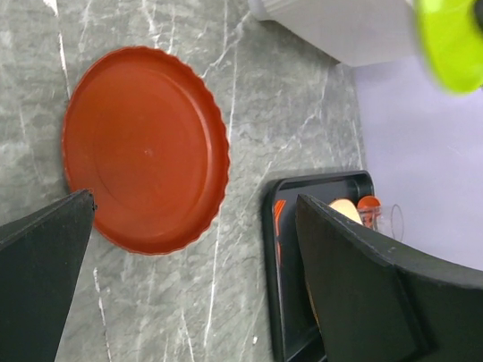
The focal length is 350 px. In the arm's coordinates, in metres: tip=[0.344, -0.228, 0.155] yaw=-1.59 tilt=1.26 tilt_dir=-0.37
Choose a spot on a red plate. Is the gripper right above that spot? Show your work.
Red plate: at (144, 138)
Where the gripper would land: (53, 213)
Offset right in the image ≈ 0.070 m
Offset up in the image ≈ 0.069 m
Image right, in the arm's axes = (cos(yaw), sin(yaw)) = (cos(-1.59), sin(-1.59)) = (-0.019, -1.000)
Image up, in the arm's axes = (-sin(yaw), cos(yaw)) = (1.000, -0.019)
Move = offset right · image right + offset up · image up = 0.070 · (-0.019, -1.000) + 0.069 · (1.000, -0.019) = (0.068, -0.071) m
Goal = tip + move = (0.344, -0.228) + (0.068, -0.071) = (0.412, -0.299) m
Distance to move = √(0.068² + (-0.071)²) = 0.098 m
Lined up (within 0.02 m)? 0.098 ≥ 0.02, so no
